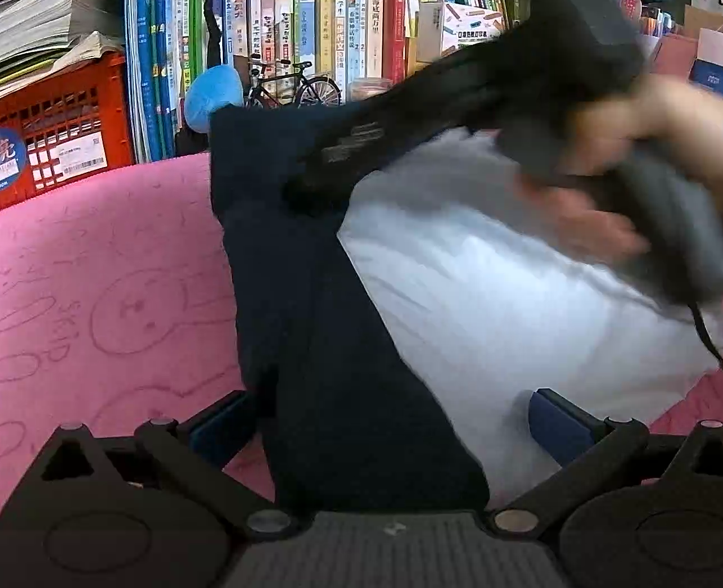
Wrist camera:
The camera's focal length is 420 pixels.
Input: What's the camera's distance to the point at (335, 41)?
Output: 476 millimetres
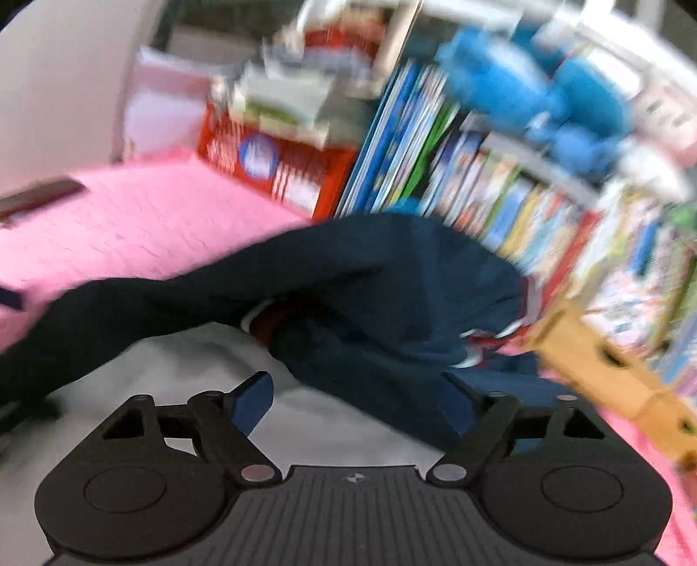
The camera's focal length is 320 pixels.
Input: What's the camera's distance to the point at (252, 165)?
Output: 552 millimetres
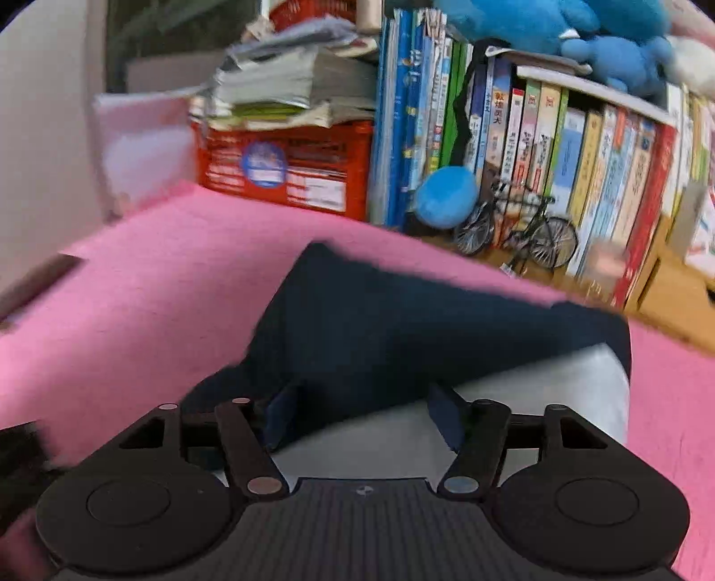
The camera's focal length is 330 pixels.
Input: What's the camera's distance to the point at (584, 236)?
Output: 336 millimetres
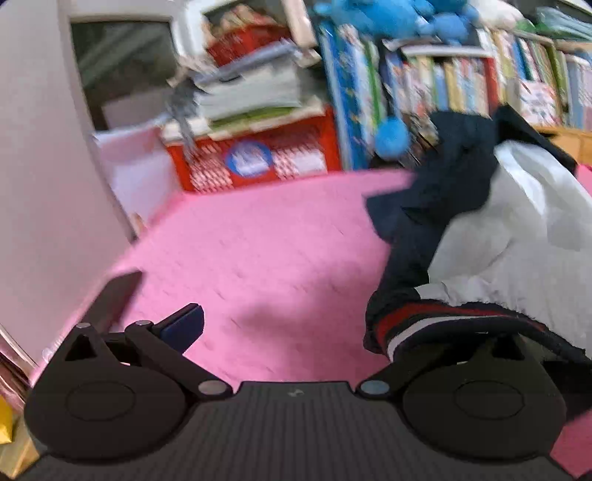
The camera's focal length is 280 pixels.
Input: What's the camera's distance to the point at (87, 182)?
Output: 356 millimetres
